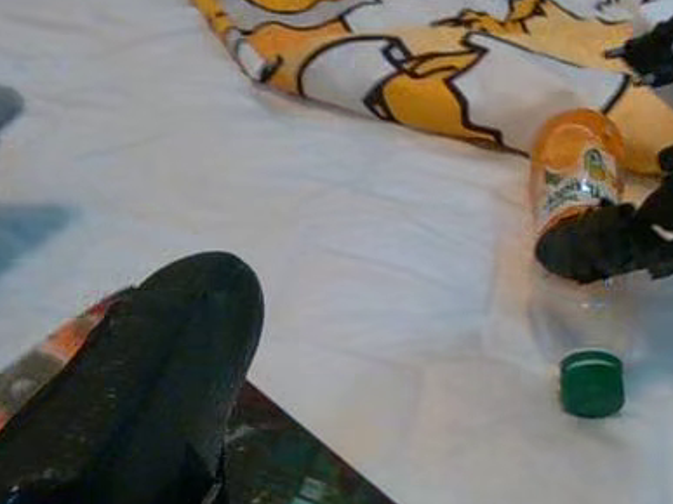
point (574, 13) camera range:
0.588 m
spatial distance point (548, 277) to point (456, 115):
0.140 m
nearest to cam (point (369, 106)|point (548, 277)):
point (548, 277)
